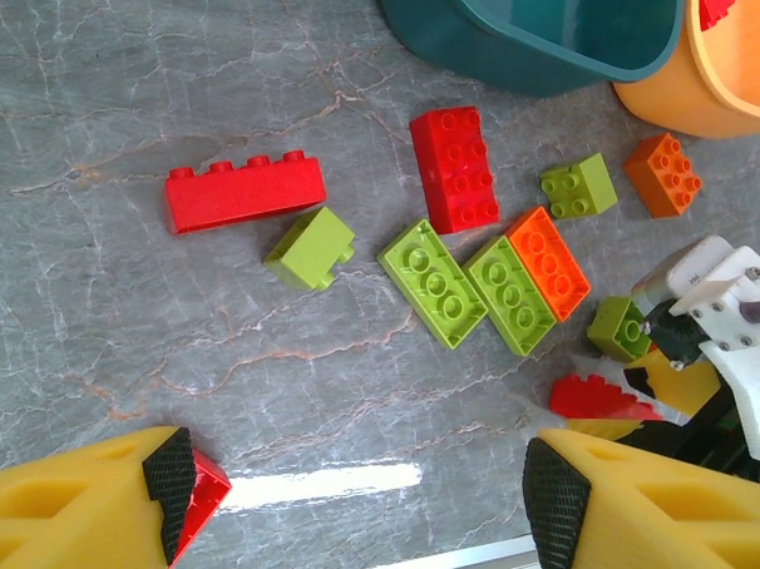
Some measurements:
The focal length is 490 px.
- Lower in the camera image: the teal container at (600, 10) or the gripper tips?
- the gripper tips
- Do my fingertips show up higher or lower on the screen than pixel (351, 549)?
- higher
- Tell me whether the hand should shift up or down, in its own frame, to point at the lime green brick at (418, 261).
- down
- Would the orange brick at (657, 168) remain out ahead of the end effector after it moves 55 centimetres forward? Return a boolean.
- false
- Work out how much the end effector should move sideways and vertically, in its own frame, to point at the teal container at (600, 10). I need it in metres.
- 0.145 metres right, 0.084 metres up
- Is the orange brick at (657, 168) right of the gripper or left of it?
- right
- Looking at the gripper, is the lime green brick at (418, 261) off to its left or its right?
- right
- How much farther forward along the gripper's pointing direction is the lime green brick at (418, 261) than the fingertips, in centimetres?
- approximately 16.6 centimetres
